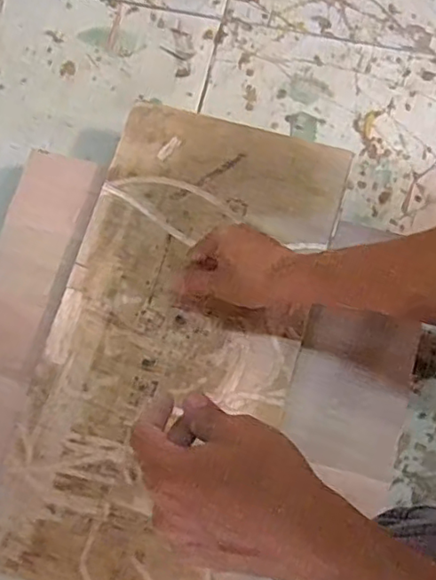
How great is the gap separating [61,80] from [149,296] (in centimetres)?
33.6

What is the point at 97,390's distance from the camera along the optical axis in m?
0.62

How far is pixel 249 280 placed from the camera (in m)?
0.49

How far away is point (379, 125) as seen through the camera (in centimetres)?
69.2

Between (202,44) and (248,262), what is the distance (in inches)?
15.61

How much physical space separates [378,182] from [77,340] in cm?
39.2

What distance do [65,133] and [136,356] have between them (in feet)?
1.01

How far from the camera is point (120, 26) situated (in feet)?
2.50

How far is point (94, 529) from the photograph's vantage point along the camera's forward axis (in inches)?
23.47

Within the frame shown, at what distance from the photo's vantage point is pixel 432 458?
62.1 centimetres

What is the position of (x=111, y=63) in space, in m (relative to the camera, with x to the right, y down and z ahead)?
(-0.135, -0.296, 0.756)

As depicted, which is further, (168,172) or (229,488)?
(168,172)

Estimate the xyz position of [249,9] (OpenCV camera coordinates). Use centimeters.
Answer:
(4.2, -37.2, 74.3)

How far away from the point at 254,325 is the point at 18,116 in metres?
0.42

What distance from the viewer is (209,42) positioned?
744 millimetres

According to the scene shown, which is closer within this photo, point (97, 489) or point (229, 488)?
point (229, 488)

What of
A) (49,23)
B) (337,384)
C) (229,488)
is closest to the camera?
(229,488)

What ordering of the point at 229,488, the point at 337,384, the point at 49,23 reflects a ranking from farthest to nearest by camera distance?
the point at 49,23 > the point at 337,384 > the point at 229,488

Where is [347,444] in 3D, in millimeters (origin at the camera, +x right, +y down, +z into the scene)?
(136, 160, 594)

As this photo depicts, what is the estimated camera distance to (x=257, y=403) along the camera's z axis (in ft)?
1.96

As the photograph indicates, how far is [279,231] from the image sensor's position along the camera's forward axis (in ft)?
2.04

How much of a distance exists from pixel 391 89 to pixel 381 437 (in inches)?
16.73

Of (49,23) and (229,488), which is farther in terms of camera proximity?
(49,23)
